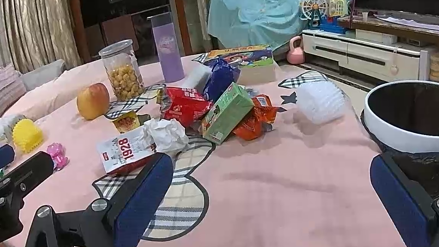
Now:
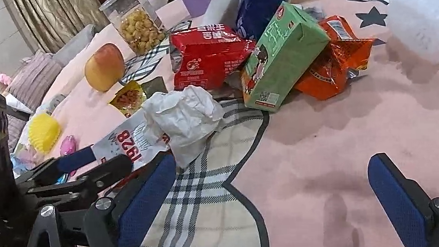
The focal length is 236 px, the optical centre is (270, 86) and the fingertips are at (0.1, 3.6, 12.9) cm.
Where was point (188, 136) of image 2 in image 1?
[169, 145]
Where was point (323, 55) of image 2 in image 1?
[250, 114]
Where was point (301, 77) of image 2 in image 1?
[236, 125]
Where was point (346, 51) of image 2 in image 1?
[262, 112]
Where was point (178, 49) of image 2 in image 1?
[169, 97]
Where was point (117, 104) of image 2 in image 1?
[116, 124]
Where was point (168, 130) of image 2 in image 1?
[158, 140]
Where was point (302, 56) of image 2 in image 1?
[238, 112]
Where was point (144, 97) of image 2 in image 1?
[138, 123]
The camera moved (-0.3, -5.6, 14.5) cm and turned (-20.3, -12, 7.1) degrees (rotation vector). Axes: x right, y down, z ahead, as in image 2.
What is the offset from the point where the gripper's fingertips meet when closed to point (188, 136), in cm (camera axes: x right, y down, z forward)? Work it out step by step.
Match in image 1: (169, 145)
Lens distortion: too large to triangulate
Estimated depth ≈ 17.6 cm
Right of the camera ≈ -6.6 cm
Down from the camera ≈ 4.0 cm
From the fingertips = (right, down, depth) - fingertips = (-6.6, 4.0, 17.6) - (0.1, 3.6, 12.9) = (-6.7, 0.4, 4.7) cm
Is that point where the fingertips would close? no
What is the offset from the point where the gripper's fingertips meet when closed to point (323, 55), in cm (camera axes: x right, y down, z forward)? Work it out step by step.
Match in image 1: (250, 114)
Lens distortion: small
With the camera's turn undone = (250, 114) rotated by (20.3, 12, -7.1) degrees = (299, 28)
Parallax in y = 28 - 55 = -27 px
Pixels from centre = 28 - 86 = -58 px
Depth = (focal length · move down - pixels from centre · move ahead) / parallax = (236 · (-5.6) - (-58) · 14.5) / (-27) = (-1321.6 - (-841)) / (-27) = -480.6 / (-27) = 17.8 cm
Right of the camera = (x - centre x) · depth / focal length = (323 - 270) · 17.8 / 236 = 4.0 cm
Down from the camera = (y - centre y) · depth / focal length = (55 - 86) · 17.8 / 236 = -2.3 cm
From the fingertips = (right, down, depth) - fingertips = (4.0, -2.3, 17.8) - (0.1, 3.6, 12.9) = (3.9, -5.9, 4.9) cm
Is that point where the fingertips would close? no
